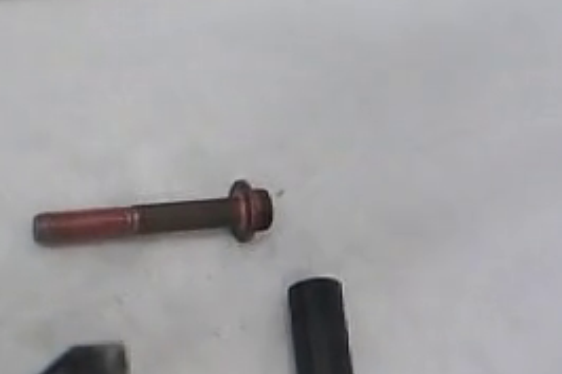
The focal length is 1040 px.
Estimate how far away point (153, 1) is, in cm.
36.5
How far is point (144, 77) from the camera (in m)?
0.349
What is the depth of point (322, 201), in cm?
36.4
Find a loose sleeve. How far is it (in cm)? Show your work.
Position in the image: (324, 337)
Edge pixels: (293, 340), (347, 333)
Size in pixels = √((347 - 293)² + (340 - 333)²) = 54 px
Actual size ≈ 1.7 cm
Distance = focal length · actual size / size in pixels = 1040 · 1.7 / 54 = 32.7 cm
